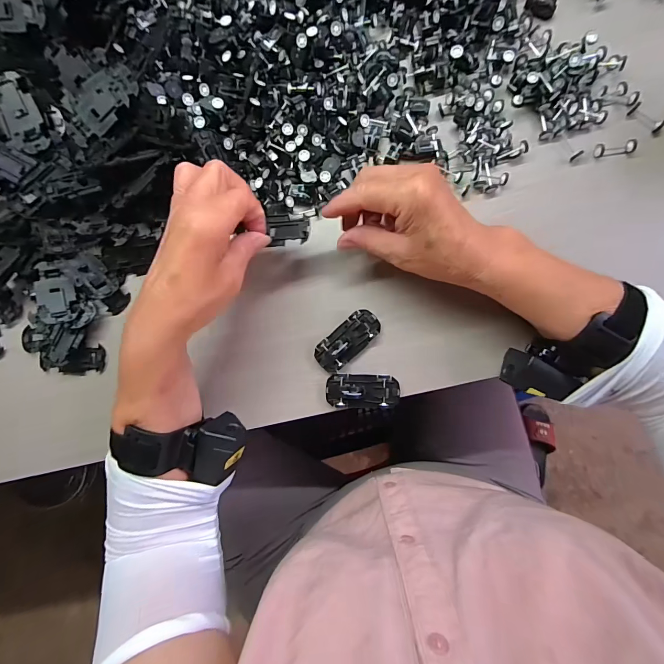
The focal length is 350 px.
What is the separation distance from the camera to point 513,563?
241mm

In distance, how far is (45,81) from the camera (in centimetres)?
31.3

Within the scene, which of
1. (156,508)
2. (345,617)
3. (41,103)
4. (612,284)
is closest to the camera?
(345,617)

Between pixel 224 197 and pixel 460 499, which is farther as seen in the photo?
pixel 460 499

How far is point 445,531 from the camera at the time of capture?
0.29 m

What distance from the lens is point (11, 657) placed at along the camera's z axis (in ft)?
3.33

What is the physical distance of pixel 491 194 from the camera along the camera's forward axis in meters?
0.32

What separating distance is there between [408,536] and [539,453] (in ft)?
2.75

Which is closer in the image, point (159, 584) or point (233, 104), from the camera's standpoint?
point (159, 584)

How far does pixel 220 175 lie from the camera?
252 millimetres

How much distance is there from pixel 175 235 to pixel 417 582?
285 mm

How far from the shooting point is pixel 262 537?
0.46 meters

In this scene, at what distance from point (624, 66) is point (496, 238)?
0.22 m

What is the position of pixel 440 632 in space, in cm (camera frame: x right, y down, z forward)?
(6.5, 18.0, 21.2)

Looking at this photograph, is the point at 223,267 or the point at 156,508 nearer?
the point at 223,267

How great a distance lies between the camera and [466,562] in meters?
0.25

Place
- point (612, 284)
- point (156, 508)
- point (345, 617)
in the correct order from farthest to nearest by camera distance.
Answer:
point (156, 508)
point (612, 284)
point (345, 617)

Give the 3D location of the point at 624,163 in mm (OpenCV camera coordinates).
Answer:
(259, -149, 311)

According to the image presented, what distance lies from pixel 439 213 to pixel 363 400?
169mm

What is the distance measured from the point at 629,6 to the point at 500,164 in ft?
0.57

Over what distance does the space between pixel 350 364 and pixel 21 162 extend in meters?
0.34

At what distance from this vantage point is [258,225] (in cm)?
27.6

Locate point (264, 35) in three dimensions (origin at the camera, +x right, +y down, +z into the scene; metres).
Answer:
(-0.058, -0.257, 0.306)
